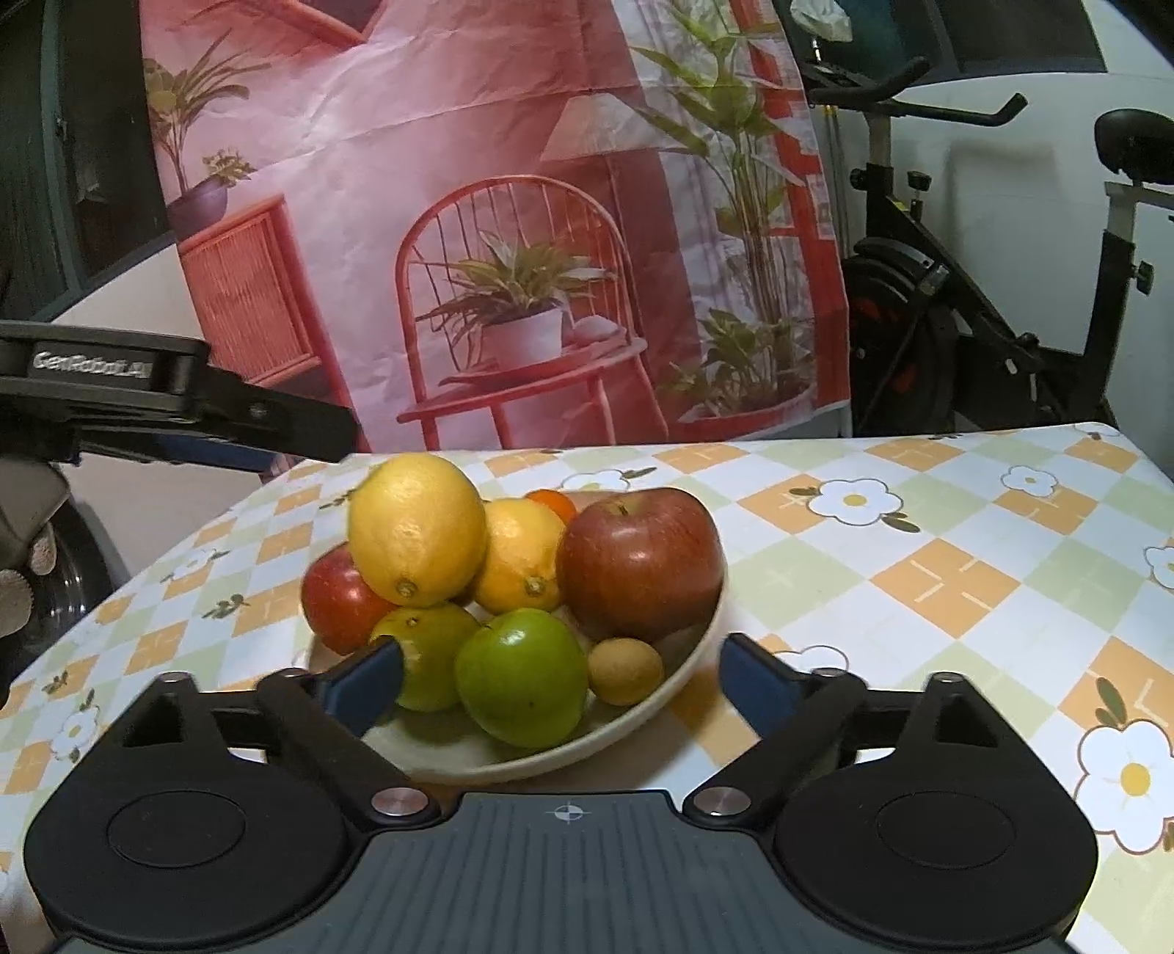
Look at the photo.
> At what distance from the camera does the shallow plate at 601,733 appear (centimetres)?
15.7 cm
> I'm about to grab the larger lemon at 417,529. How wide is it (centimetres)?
5.4 cm
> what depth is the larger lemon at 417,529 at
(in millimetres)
187 mm
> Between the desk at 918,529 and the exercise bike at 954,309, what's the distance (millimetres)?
982 mm
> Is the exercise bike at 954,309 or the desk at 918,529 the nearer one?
The desk
